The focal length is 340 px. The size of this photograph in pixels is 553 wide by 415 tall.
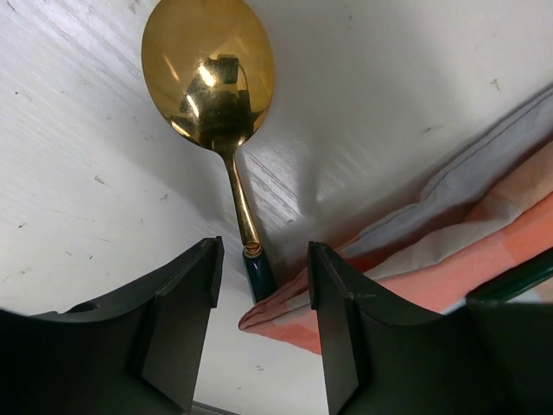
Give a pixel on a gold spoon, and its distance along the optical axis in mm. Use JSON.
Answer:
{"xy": [207, 73], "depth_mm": 106}

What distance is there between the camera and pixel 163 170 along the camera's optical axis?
13.6cm

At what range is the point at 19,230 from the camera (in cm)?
15.3

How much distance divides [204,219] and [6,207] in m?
0.08

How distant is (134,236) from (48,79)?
0.07 meters

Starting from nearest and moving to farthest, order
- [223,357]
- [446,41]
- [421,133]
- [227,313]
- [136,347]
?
[136,347] < [446,41] < [421,133] < [227,313] < [223,357]

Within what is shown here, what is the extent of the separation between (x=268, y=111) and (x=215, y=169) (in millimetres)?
35

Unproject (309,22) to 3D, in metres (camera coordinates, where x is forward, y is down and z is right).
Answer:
(0.103, -0.057, 0.010)

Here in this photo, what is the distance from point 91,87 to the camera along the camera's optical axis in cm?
11.3

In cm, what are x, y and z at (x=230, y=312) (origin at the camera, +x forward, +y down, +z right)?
(20.6, 6.2, -2.8)

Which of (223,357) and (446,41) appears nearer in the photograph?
(446,41)

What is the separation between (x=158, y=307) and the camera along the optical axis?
0.08m

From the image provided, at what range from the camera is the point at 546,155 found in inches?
4.82

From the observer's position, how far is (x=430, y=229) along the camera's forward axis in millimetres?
144

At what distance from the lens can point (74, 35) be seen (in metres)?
0.10

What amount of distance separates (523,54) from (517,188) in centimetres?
4.6

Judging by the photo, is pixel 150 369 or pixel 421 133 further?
pixel 421 133

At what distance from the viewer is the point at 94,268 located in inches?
6.80
